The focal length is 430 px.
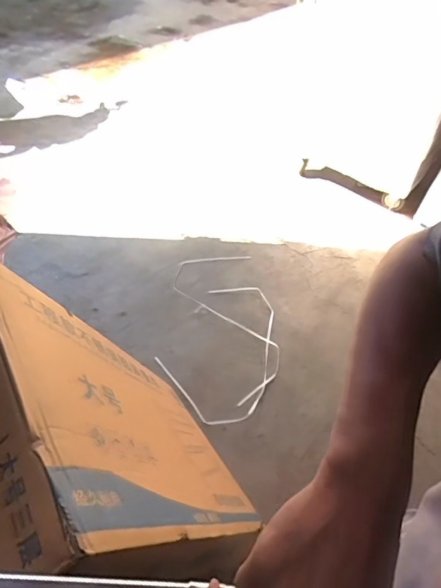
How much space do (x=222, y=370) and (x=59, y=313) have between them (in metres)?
0.919

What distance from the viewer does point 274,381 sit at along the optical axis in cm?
162.1

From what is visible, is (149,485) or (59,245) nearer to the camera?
(149,485)

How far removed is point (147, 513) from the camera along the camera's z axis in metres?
0.647

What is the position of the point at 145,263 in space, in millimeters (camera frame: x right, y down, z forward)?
(-353, -142, 2050)

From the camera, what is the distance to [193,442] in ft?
3.907

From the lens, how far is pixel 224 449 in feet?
4.699

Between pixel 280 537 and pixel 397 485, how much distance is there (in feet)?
0.272

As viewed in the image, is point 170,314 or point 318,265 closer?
point 170,314

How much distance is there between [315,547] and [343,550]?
0.016 m

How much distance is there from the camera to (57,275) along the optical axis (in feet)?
6.417

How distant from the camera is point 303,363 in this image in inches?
67.18

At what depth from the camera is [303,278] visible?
6.735 feet

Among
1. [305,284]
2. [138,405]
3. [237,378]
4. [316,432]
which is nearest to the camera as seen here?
[138,405]

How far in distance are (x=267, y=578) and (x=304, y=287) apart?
70.97 inches

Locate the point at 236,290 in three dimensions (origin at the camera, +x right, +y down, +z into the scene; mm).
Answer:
(72, -18, 1969)

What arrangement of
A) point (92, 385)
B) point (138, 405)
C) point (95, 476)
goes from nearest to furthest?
point (95, 476) → point (92, 385) → point (138, 405)

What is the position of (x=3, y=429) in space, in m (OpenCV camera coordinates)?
(-0.278, 0.173, 0.567)

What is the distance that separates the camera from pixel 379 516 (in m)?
0.276

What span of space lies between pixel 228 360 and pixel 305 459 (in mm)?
481

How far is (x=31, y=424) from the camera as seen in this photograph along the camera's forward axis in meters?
0.563

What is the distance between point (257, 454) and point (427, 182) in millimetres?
1841
